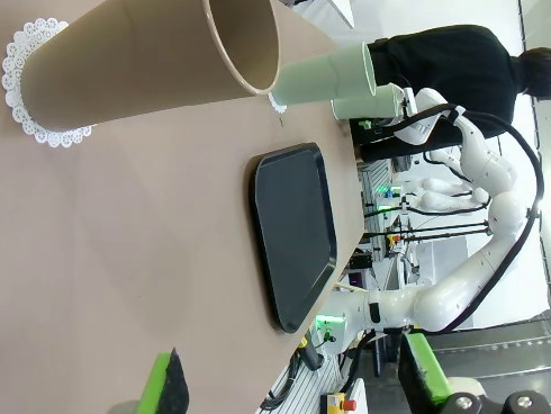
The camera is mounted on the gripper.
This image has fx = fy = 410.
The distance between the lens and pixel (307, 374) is 105.0 centimeters.
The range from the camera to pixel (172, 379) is 11.0 centimeters.
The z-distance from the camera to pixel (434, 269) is 269.2 centimeters.
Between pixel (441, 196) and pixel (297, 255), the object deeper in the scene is pixel (441, 196).
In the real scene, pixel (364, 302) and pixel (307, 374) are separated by 25.5 centimeters, point to point.
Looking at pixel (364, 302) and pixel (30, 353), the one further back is pixel (364, 302).
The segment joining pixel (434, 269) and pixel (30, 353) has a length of 280.2 centimeters.
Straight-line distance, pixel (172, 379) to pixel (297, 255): 55.7 centimeters.
